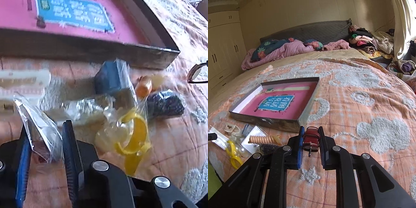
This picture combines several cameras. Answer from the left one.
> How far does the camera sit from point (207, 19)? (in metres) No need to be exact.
Seen from the camera, point (207, 19) lies at a depth of 1.57m.
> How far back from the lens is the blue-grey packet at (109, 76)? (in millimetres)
From the lens, the blue-grey packet at (109, 76) is about 207mm away.
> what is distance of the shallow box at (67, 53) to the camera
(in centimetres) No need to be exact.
The camera is separated from the shallow box at (67, 53) by 22cm.
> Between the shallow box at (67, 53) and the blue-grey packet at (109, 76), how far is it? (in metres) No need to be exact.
The segment joining the blue-grey packet at (109, 76) and the shallow box at (67, 53) has a length of 0.06m.
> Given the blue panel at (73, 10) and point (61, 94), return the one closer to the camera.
Between the blue panel at (73, 10) and point (61, 94), the one more in the foreground is point (61, 94).
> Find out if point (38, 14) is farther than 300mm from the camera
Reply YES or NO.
NO
